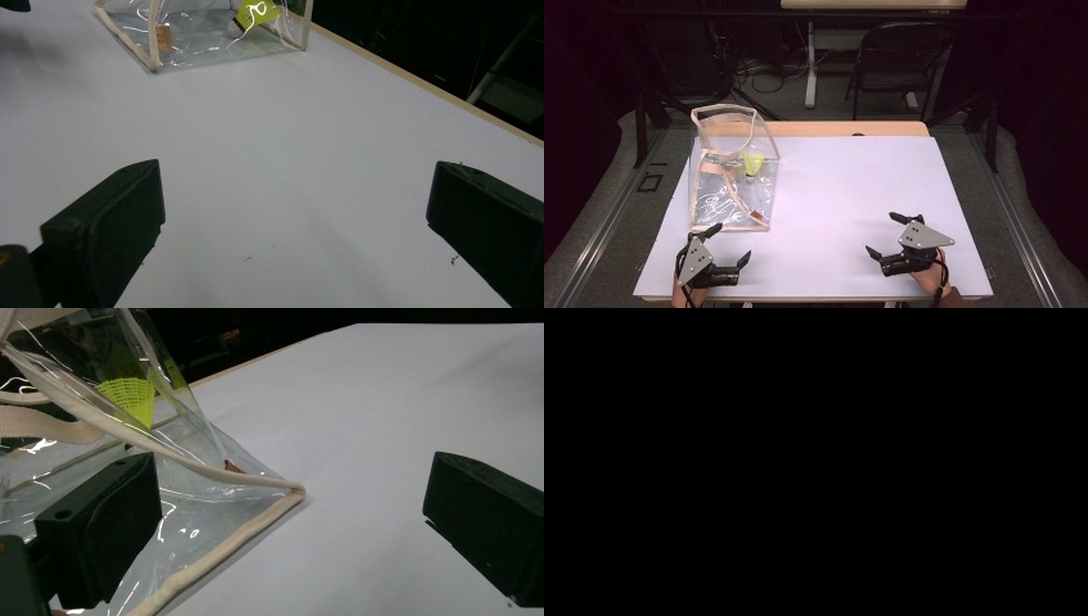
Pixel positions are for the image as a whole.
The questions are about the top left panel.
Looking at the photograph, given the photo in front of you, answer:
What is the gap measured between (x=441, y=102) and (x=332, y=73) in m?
0.159

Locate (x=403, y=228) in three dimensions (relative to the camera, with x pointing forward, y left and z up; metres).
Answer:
(0.214, -0.102, -0.058)

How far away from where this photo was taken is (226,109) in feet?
0.953

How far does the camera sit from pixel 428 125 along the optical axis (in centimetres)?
33.9

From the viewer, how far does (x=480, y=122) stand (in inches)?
14.42

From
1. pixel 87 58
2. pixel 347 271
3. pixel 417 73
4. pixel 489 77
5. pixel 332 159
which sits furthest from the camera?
pixel 417 73

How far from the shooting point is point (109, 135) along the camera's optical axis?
0.767ft

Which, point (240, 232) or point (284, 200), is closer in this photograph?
point (240, 232)

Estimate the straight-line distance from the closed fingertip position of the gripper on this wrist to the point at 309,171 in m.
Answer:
0.134

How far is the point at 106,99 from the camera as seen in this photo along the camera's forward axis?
0.883 feet

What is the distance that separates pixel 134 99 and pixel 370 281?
261 mm

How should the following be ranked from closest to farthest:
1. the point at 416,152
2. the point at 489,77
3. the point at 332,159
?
the point at 332,159 < the point at 416,152 < the point at 489,77

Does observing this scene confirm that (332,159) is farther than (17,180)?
Yes

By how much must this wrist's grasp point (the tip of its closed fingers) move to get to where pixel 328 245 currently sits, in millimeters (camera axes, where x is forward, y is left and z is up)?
(79, -31, -57)

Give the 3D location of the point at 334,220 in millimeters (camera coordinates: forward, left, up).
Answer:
(209, -47, -50)

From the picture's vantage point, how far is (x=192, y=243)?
17.6cm

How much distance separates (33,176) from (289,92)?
254 mm

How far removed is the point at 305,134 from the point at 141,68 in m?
0.205

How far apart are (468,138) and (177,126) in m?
0.333

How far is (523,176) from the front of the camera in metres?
0.294

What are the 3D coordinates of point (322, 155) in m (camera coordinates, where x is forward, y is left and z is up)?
(0.262, -0.048, -0.002)

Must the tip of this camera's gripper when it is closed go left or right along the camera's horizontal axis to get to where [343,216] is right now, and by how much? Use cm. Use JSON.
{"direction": "right", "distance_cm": 4.6}

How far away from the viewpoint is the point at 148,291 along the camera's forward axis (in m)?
0.151

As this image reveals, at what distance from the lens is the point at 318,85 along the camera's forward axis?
0.368 m

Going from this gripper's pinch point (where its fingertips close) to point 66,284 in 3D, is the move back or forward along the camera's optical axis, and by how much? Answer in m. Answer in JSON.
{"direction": "back", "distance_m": 0.057}

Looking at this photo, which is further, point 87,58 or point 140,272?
point 87,58

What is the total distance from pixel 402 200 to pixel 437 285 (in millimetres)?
71
